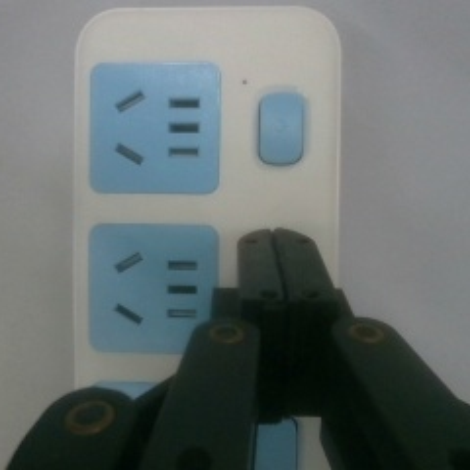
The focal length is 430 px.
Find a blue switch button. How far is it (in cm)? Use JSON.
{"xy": [282, 126], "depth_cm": 10.8}
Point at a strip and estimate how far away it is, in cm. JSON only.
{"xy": [206, 38], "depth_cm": 11.0}
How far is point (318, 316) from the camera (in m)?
0.075
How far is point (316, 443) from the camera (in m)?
0.097
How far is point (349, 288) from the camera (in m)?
0.139
